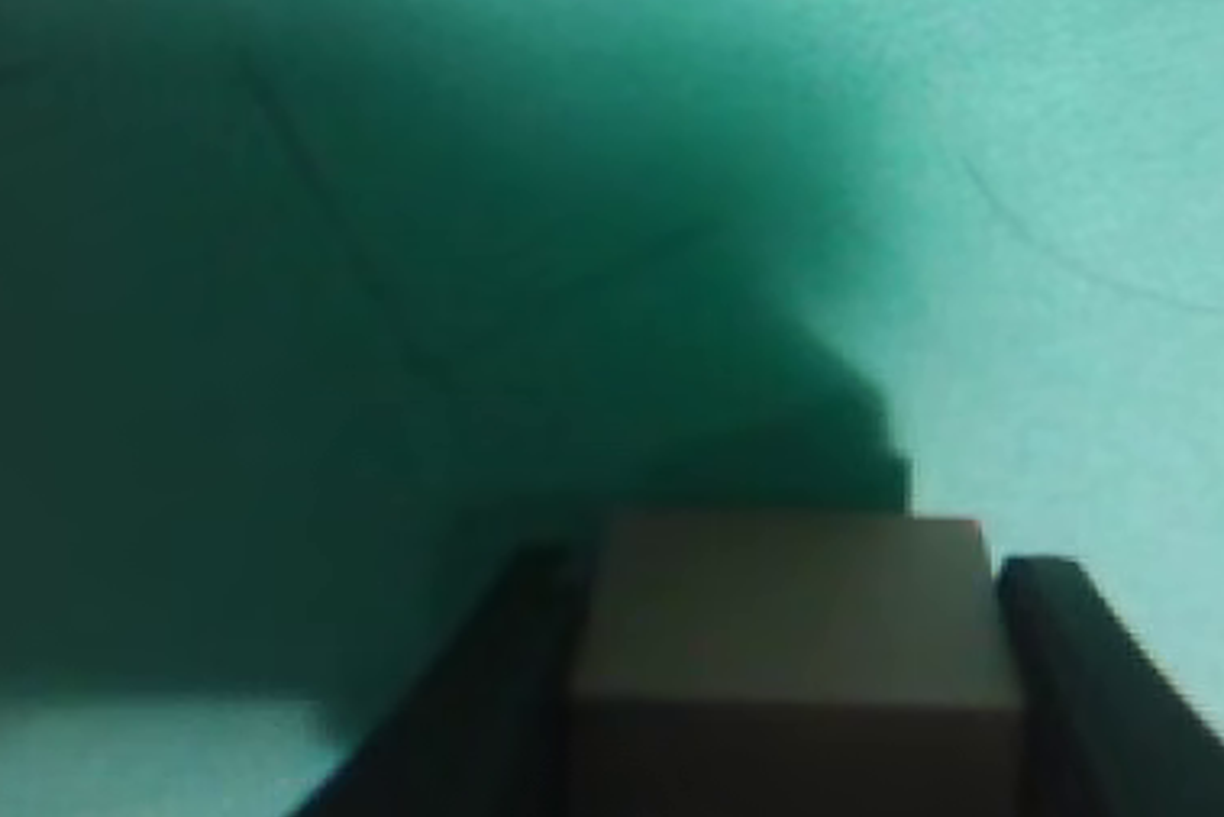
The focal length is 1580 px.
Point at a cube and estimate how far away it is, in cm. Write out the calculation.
Location: (796, 682)
Edge pixels: (570, 775), (1018, 775)
Span in pixels = 1018 - 570 = 448 px
Real span ≈ 2.8 cm
Depth = focal length · real span / span in pixels = 1580 · 2.8 / 448 = 9.9 cm
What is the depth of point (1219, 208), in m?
0.137
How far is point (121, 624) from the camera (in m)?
0.126
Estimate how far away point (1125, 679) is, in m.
0.097
